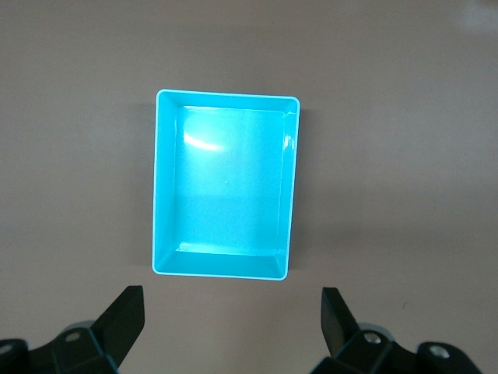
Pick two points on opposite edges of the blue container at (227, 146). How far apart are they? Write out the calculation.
True size ≈ 24.7 cm
Edge pixels: (154, 181), (292, 189)
Size in the image = sqrt((292 - 154)^2 + (189 - 181)^2) = 138 px
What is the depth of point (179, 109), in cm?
60.2
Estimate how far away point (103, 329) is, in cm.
11.5
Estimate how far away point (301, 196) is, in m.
0.626
